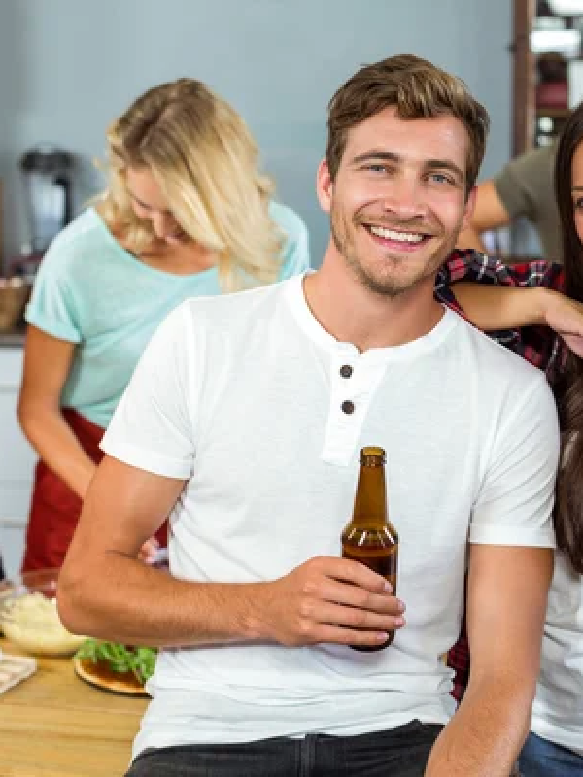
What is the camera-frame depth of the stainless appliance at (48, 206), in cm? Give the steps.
Edges: (29, 147), (42, 253)
Real size across the view ~ 34.6 cm
Size in the image = sqrt((42 - 29)**2 + (253 - 147)**2) = 107 px
Focal length ~ 1360 px
Distance from the camera = focal length * real size / size in the image = 1360 * 34.6 / 107 = 439.8 cm
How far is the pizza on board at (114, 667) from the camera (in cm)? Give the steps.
Edges: (73, 659), (153, 672)
Real size across the view ~ 11.4 cm
Size in the image = sqrt((153 - 73)**2 + (672 - 659)**2) = 81 px
Distance from the camera = focal length * real size / size in the image = 1360 * 11.4 / 81 = 191.4 cm
